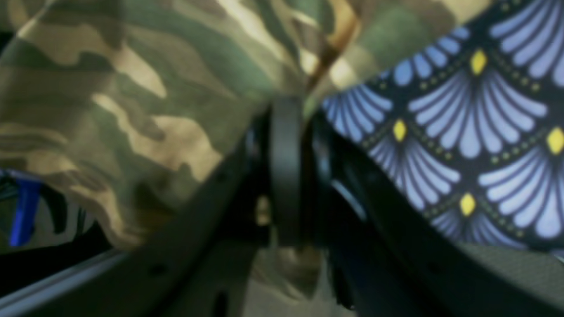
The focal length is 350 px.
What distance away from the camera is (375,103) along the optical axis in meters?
0.105

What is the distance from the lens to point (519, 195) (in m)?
0.090

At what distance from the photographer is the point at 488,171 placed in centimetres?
9.3

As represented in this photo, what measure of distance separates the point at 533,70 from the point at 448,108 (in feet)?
0.072

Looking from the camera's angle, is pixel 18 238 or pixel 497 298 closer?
pixel 497 298

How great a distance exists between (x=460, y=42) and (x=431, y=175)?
0.126ft

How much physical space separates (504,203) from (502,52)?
4.1 centimetres

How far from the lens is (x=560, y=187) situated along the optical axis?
3.34 inches

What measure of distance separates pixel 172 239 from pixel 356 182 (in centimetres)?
4.1

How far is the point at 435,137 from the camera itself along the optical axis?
99mm

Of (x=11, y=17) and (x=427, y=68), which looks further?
(x=11, y=17)

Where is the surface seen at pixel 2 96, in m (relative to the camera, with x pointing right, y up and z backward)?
(-0.122, 0.028, -0.157)

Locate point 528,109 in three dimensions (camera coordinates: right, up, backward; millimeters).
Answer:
(64, 13, -86)

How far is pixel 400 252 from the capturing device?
0.061 m

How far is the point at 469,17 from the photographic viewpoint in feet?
0.279

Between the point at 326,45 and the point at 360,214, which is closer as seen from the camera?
the point at 360,214

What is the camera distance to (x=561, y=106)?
0.082 metres
